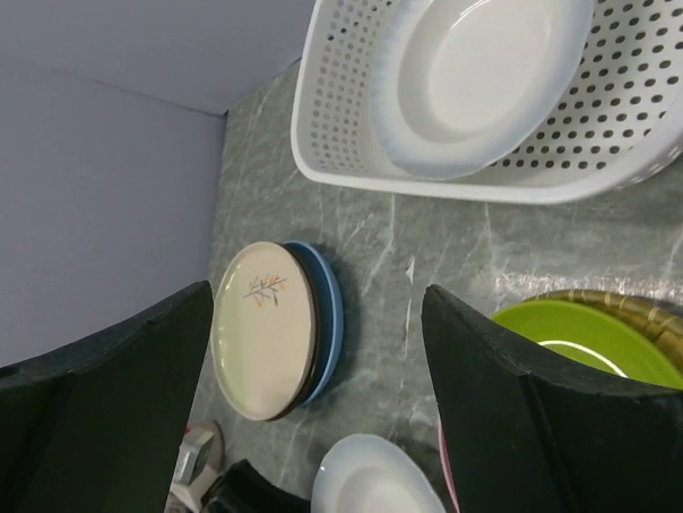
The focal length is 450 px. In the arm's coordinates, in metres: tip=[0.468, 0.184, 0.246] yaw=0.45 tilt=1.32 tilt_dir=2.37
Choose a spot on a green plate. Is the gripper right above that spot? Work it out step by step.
Green plate: at (576, 331)
Where the gripper would land: (581, 321)
Gap right in the image ≈ -0.006 m
Gap up in the image ≈ -0.005 m
Image right, in the arm's axes = (cos(yaw), sin(yaw)) = (cos(0.45), sin(0.45)) = (0.900, 0.435)
Image up, in the arm's axes = (-sin(yaw), cos(yaw)) = (-0.435, 0.900)
Move = gap right × image right + gap up × image up = -0.006 × (0.900, 0.435) + (-0.005) × (-0.435, 0.900) = (-0.003, -0.007) m
New position = tip + move = (0.468, 0.184) + (-0.003, -0.007) = (0.465, 0.177) m
Distance to move = √((-0.003)² + (-0.007)²) = 0.008 m
Lined up (within 0.02 m)? 0.008 < 0.02, so yes
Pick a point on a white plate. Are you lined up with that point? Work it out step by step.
White plate: at (481, 53)
Where the gripper would land: (581, 321)
Gap right in the image ≈ -0.064 m
Gap up in the image ≈ 0.234 m
Image right, in the arm's axes = (cos(yaw), sin(yaw)) = (cos(0.45), sin(0.45)) = (0.900, 0.435)
Image up, in the arm's axes = (-sin(yaw), cos(yaw)) = (-0.435, 0.900)
Move = gap right × image right + gap up × image up = -0.064 × (0.900, 0.435) + 0.234 × (-0.435, 0.900) = (-0.159, 0.183) m
New position = tip + move = (0.468, 0.184) + (-0.159, 0.183) = (0.309, 0.367) m
Distance to move = √((-0.159)² + 0.183²) = 0.242 m
Lined up (within 0.02 m)? 0.242 ≥ 0.02, so no
